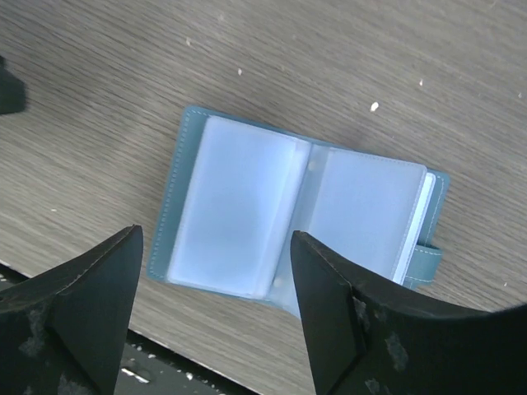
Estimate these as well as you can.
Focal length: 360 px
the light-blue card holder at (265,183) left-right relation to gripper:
right
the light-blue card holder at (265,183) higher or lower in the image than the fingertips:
higher
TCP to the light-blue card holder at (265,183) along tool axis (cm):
5.2
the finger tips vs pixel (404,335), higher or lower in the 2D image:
higher
